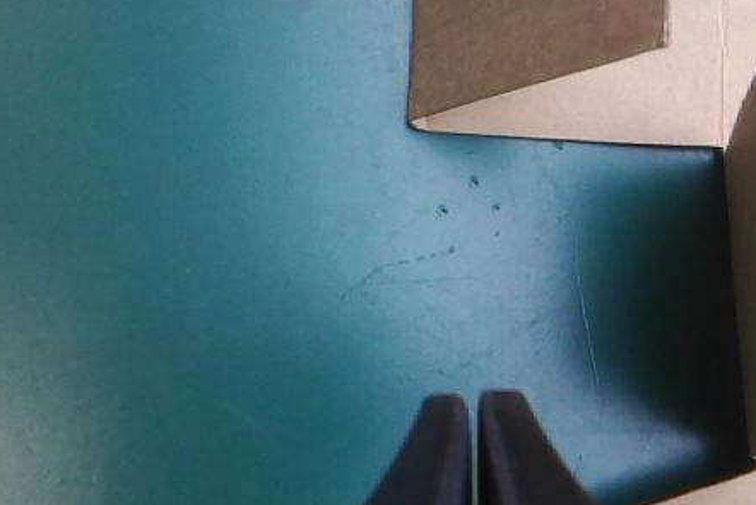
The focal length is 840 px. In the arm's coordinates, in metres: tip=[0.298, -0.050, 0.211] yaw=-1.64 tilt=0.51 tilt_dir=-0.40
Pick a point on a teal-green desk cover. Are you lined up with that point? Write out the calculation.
Teal-green desk cover: at (209, 274)
Spot straight below the gripper: (391, 393)
Error right in the image: about -0.054 m
Error up in the image: about 0.037 m
Image right, in the arm's axes = (cos(yaw), sin(yaw)) = (cos(-1.64), sin(-1.64)) = (-0.069, -0.998)
Image up, in the arm's axes = (-sin(yaw), cos(yaw)) = (0.998, -0.069)
Move = error right * image right + error up * image up = -0.054 * (-0.069, -0.998) + 0.037 * (0.998, -0.069) = (0.041, 0.051) m
Target = tip + move = (0.298, -0.050) + (0.041, 0.051) = (0.339, 0.001) m
Distance to move = sqrt(0.041^2 + 0.051^2) = 0.065 m
Lined up (within 0.02 m)? 0.065 >= 0.02, so no
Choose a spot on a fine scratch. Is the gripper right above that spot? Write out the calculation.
Fine scratch: at (585, 314)
Spot straight below the gripper: (391, 393)
Error right in the image: about 0.062 m
Error up in the image: about 0.022 m
Image right, in the arm's axes = (cos(yaw), sin(yaw)) = (cos(-1.64), sin(-1.64)) = (-0.069, -0.998)
Image up, in the arm's axes = (-sin(yaw), cos(yaw)) = (0.998, -0.069)
Move = error right * image right + error up * image up = 0.062 * (-0.069, -0.998) + 0.022 * (0.998, -0.069) = (0.018, -0.063) m
Target = tip + move = (0.298, -0.050) + (0.018, -0.063) = (0.316, -0.113) m
Distance to move = sqrt(0.018^2 + (-0.063)^2) = 0.066 m
Lined up (within 0.02 m)? 0.066 >= 0.02, so no
